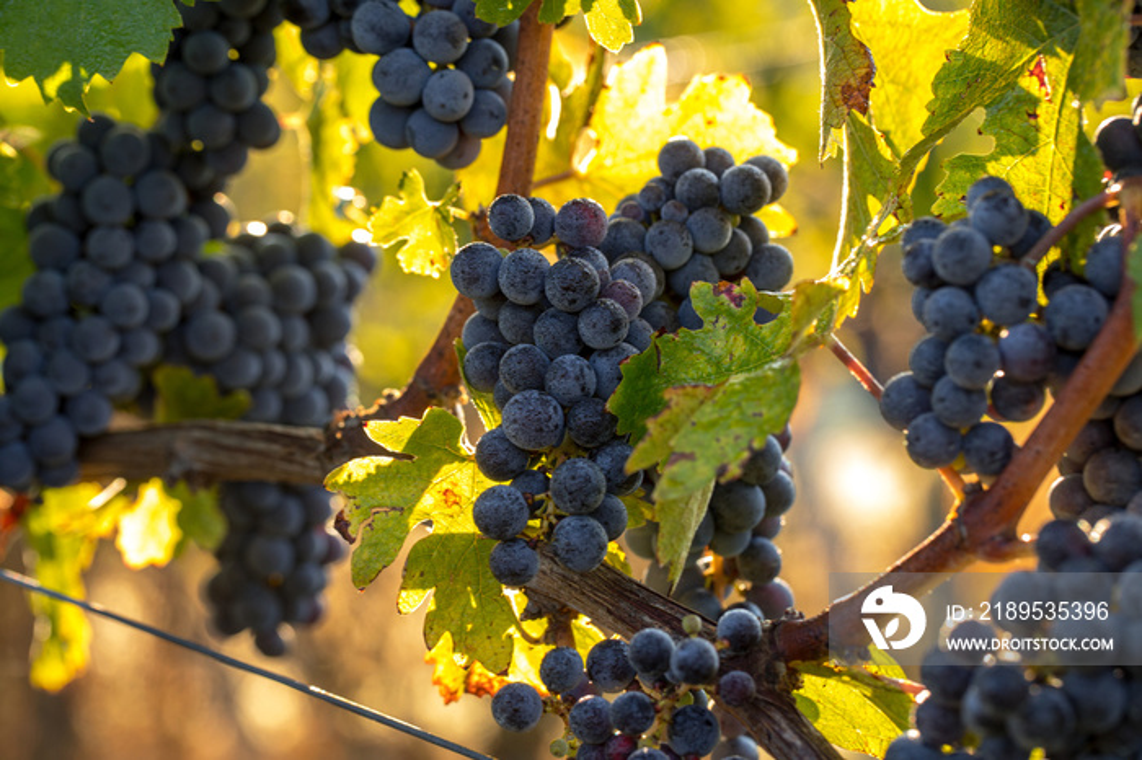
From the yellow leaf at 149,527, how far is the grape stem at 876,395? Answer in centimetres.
Approximately 32.3 centimetres
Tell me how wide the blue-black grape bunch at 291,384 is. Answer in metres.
Approximately 0.069 metres
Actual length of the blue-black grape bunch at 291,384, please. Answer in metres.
Approximately 0.160 metres
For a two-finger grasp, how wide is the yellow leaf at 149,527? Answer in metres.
Approximately 0.024 metres
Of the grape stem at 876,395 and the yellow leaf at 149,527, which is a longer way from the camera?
The yellow leaf
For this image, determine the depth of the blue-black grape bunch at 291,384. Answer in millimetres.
Approximately 555 millimetres
